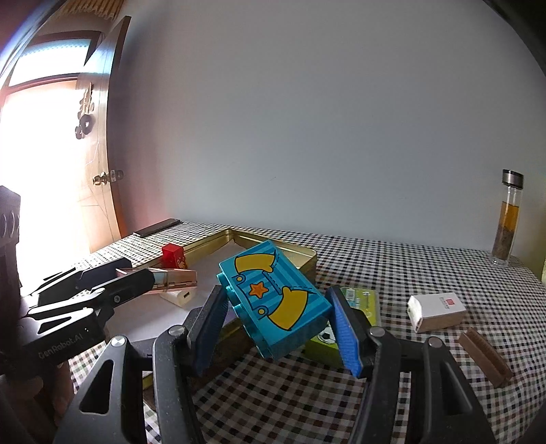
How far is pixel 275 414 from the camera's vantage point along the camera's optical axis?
122mm

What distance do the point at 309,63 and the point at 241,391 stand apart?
0.593 metres

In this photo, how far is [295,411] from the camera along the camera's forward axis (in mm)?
125

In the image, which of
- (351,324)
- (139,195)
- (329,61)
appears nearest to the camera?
(351,324)

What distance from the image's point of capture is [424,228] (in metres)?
0.391

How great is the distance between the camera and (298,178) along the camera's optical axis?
48.7 cm

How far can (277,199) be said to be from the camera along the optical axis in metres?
0.529

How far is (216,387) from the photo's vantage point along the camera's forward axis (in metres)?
0.147

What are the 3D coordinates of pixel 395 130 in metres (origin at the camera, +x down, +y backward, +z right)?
(-0.222, -0.353, 0.254)

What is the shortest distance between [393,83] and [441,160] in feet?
0.648

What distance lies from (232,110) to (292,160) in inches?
8.78

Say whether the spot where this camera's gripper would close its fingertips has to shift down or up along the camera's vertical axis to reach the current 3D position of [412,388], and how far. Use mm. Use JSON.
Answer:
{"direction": "down", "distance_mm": 24}

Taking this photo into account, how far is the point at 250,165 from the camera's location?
0.527m

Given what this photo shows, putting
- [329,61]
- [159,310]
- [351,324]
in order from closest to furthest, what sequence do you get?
1. [351,324]
2. [159,310]
3. [329,61]

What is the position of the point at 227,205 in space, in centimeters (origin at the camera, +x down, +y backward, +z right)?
(-8.7, -60.0, -14.3)

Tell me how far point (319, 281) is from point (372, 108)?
1.223 feet

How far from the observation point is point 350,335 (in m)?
0.074

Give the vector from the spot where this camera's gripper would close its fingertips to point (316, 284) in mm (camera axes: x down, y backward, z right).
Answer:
(37, -174, 59)

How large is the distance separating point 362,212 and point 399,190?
3.95 inches

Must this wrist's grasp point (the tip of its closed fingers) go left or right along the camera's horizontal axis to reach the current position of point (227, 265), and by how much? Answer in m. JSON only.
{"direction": "left", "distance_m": 0.030}

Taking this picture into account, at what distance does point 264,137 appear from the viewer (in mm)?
485

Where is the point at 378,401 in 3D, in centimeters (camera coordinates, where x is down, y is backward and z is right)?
(4.7, -4.0, 2.9)

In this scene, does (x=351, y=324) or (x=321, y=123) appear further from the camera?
(x=321, y=123)

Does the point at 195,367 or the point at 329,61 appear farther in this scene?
the point at 329,61

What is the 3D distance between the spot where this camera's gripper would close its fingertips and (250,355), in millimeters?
105

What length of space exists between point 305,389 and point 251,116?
557 mm

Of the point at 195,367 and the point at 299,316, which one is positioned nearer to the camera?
the point at 195,367
